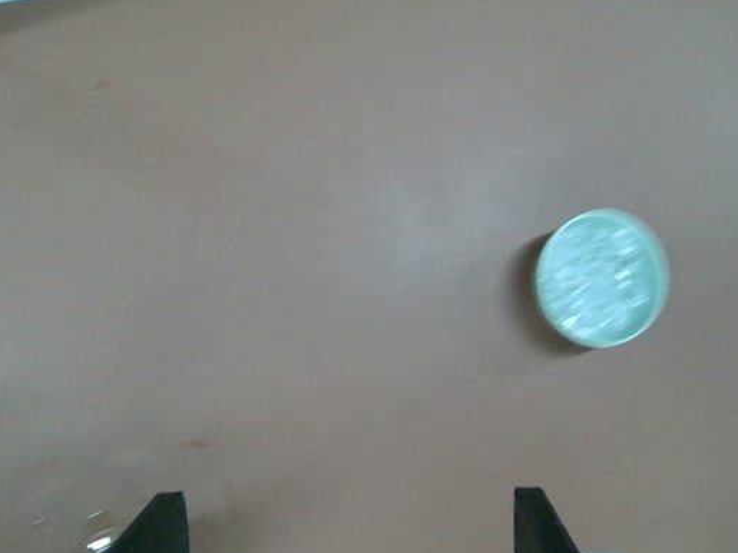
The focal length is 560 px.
<question>Is the dish located at (604, 277) less than 10in out from the lens?</question>
<answer>No.</answer>
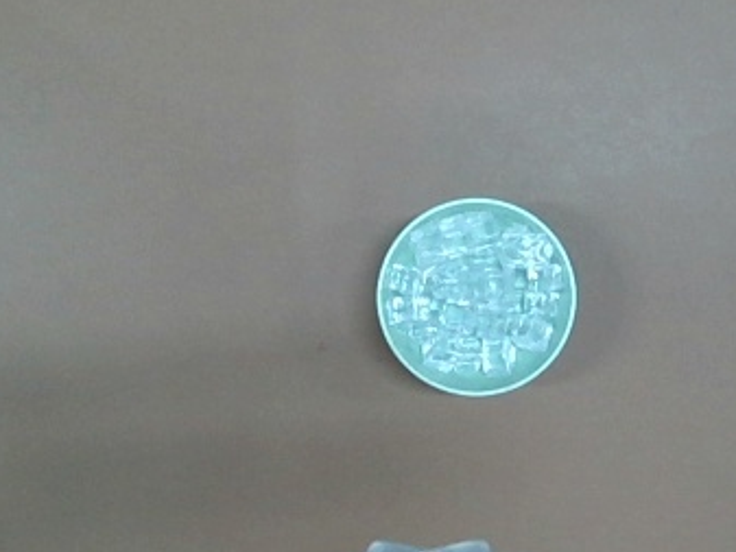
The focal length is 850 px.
<question>Is the dish located at (394, 293) less than 11in out from the lens?</question>
<answer>No.</answer>
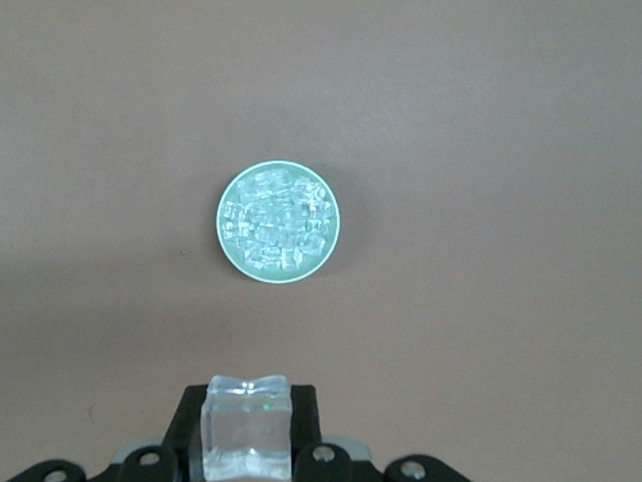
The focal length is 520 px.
<question>Is the round pale-green dish located at (278, 222) less than 52in out from the lens?</question>
<answer>Yes.</answer>
